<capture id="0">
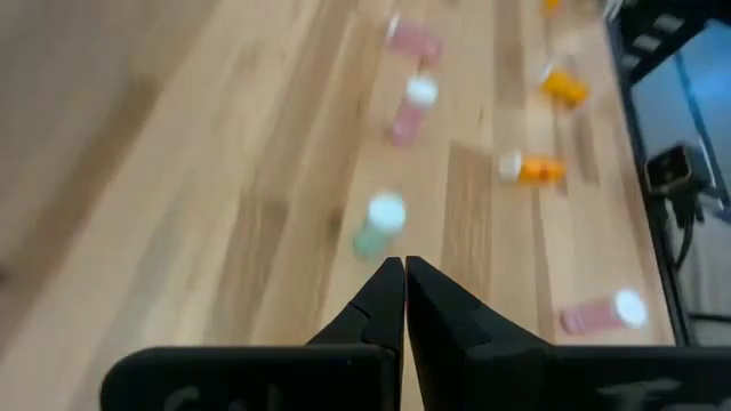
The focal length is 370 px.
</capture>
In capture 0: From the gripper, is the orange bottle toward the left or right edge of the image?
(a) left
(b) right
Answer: (b)
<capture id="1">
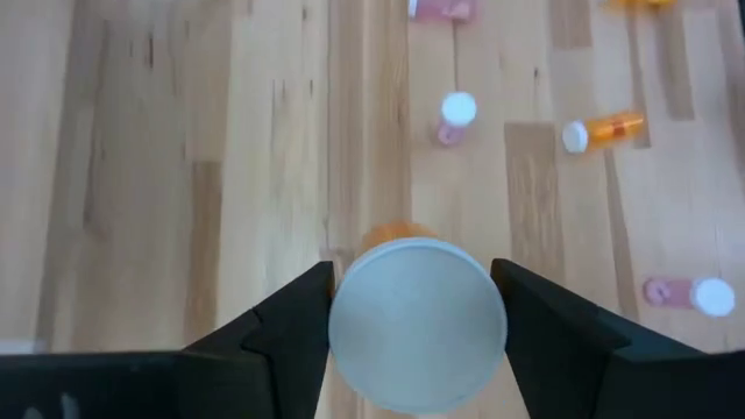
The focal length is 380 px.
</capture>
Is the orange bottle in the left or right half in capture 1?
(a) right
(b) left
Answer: (a)
